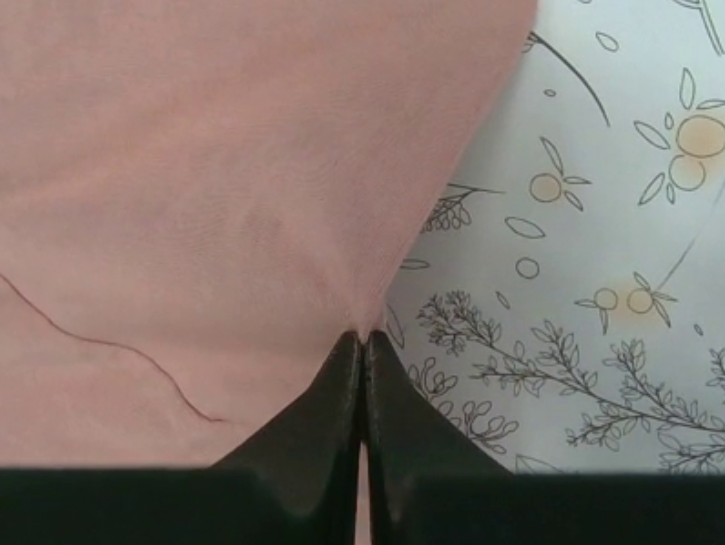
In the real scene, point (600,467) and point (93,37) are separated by 19.5 centimetres, point to point.
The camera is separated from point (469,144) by 19.9 centimetres.
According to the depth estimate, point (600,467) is 20.3 centimetres from the camera.
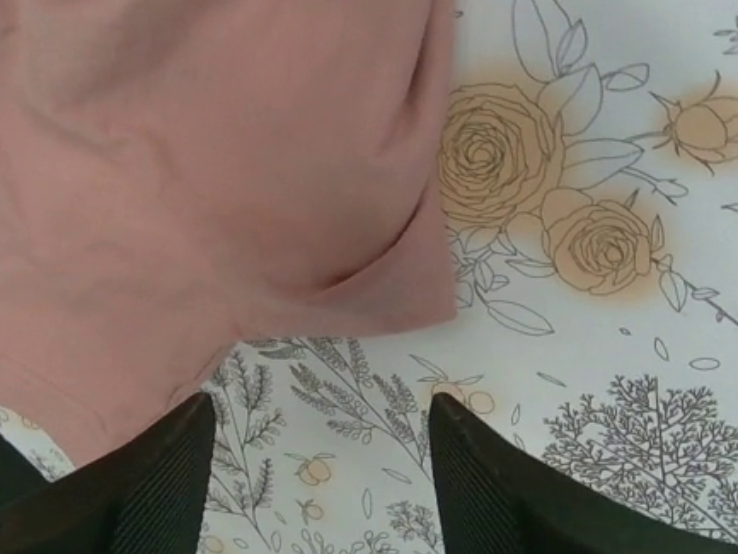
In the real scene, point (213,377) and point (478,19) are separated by 14.7 centimetres, point to point.
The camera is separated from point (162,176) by 21.6 centimetres.
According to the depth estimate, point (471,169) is 19.0 centimetres from the camera.
